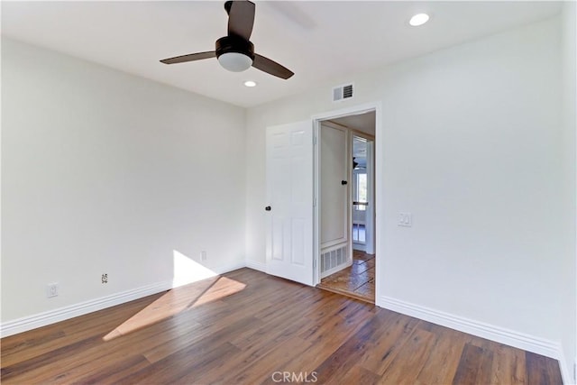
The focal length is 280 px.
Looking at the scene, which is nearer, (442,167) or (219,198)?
(442,167)

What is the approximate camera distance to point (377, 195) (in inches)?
115

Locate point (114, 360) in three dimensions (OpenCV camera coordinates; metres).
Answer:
(-1.28, 1.23, 2.05)

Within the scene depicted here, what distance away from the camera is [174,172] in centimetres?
348

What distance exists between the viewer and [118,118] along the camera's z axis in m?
3.00

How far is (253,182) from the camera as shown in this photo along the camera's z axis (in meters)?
4.30

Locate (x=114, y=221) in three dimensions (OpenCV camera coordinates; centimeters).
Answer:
(-185, 31, 297)

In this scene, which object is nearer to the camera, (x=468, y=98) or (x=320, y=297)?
(x=468, y=98)

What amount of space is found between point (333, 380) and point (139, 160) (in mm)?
2879

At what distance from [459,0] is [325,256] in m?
3.10

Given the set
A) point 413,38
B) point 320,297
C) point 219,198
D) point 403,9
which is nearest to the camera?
point 403,9

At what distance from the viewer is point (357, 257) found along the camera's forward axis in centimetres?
496

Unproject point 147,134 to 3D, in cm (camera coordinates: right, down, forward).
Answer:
(-164, -67, 323)

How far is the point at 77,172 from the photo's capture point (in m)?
2.72

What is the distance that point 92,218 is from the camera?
2.82 metres

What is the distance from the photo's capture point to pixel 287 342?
2295 mm

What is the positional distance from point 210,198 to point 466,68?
10.6 feet

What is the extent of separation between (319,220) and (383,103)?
1.59 meters

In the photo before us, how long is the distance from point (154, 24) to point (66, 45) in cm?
99

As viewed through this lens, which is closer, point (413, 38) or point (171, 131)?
point (413, 38)

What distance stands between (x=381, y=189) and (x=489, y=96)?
1.20 metres

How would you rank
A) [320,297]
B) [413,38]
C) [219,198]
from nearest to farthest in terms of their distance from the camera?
[413,38] < [320,297] < [219,198]

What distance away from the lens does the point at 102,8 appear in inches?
77.4
